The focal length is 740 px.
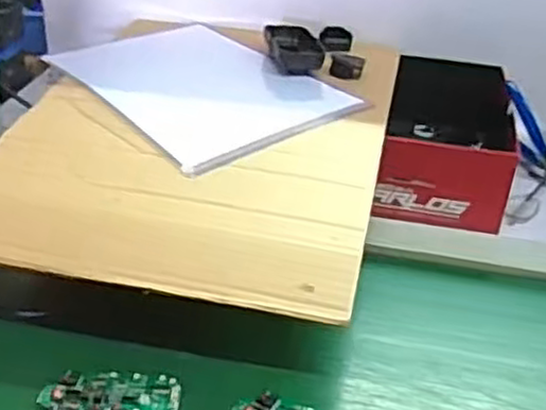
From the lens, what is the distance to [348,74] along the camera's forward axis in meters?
0.820

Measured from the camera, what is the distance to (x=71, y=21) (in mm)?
1005

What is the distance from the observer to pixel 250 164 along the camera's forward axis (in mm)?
654

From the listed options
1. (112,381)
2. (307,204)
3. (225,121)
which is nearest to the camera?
(112,381)

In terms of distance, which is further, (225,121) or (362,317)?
(225,121)

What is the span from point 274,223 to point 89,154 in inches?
7.13

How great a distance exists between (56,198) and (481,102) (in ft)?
1.783

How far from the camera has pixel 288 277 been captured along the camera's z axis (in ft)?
1.874

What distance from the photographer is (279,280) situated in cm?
57.0

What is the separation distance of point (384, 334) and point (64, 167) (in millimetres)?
310

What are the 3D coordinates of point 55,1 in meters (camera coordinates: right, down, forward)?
(-0.291, -0.271, 0.990)

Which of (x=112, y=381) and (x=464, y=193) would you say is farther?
(x=464, y=193)

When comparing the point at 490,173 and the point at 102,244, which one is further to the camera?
the point at 490,173

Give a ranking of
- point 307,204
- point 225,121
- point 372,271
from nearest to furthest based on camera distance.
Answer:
point 307,204
point 372,271
point 225,121

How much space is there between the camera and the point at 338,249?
58.1 centimetres

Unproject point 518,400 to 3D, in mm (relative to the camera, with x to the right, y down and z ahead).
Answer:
(187, 149, 564)

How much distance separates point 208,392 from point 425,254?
27.6 cm

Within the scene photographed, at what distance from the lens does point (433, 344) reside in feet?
2.048

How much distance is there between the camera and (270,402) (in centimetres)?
53.1

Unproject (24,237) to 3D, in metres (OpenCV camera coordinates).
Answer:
(-0.199, 0.026, 0.589)

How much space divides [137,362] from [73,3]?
1.953ft

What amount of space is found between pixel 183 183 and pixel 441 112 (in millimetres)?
427

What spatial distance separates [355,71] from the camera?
2.723ft
